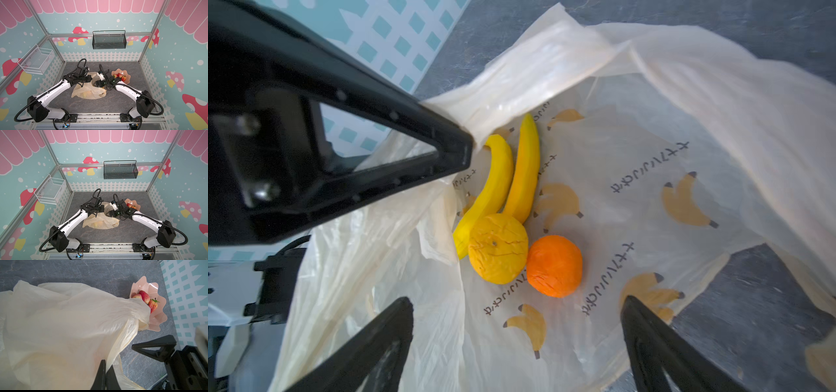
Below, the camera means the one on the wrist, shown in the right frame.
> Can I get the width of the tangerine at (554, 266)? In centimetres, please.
5.9 centimetres
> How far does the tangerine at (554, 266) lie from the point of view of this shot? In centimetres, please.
22.3 centimetres
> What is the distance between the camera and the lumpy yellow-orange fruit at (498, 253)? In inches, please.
8.6 inches
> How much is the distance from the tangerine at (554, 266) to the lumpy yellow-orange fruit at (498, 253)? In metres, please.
0.059 metres
